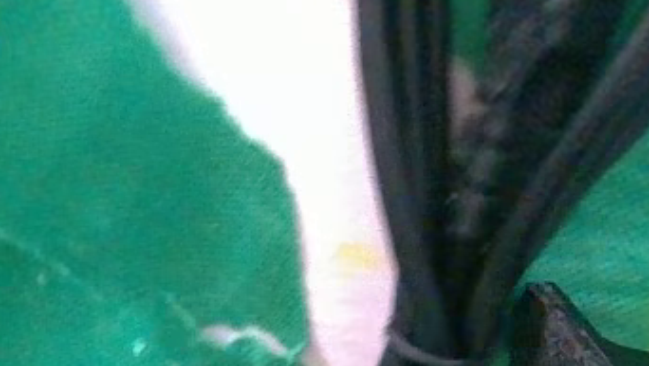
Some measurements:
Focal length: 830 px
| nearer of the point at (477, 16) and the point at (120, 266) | point at (477, 16) |
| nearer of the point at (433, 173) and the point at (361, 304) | point at (433, 173) |
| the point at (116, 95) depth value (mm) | 174 |
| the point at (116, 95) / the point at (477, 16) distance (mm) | 74 |
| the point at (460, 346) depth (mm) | 155 |
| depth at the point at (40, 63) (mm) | 173 |
